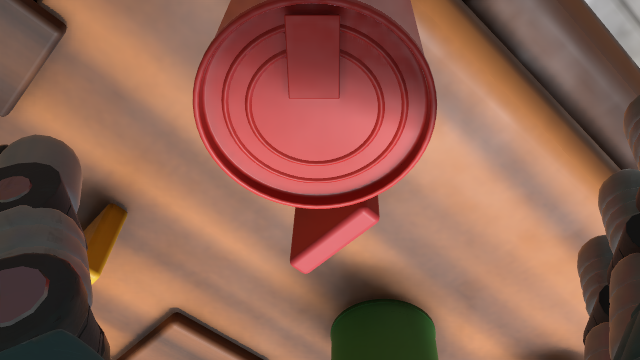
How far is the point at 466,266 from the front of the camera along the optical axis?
0.334 m

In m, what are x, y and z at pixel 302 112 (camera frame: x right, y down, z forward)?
(-0.005, -0.019, 0.164)

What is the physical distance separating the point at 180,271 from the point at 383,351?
12.8cm

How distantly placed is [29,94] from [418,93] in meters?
0.202

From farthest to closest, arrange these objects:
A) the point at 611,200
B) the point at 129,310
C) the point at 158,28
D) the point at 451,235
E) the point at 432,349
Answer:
the point at 129,310, the point at 432,349, the point at 451,235, the point at 158,28, the point at 611,200

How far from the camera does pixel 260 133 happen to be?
16.8 centimetres

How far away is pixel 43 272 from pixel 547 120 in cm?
24.4

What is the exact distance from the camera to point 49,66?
264 mm

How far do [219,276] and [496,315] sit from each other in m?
0.173

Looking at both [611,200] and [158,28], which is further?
[158,28]

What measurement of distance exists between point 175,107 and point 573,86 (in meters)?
0.213

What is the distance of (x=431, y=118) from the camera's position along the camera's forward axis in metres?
0.159

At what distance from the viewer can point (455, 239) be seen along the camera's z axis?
0.321 meters

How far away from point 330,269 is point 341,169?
0.173 metres

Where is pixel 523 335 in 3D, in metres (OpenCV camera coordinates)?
(0.131, 0.100, 0.370)

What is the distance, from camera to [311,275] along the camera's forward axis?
0.343m

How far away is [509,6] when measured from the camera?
0.291 meters

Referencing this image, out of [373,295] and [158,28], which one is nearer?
[158,28]

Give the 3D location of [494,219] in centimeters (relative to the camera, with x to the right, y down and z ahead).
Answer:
(9.4, 2.1, 31.2)

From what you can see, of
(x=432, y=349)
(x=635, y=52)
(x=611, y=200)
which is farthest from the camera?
(x=635, y=52)

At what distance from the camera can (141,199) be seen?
31.1 cm

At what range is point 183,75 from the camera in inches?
10.43

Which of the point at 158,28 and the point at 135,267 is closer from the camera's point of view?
the point at 158,28
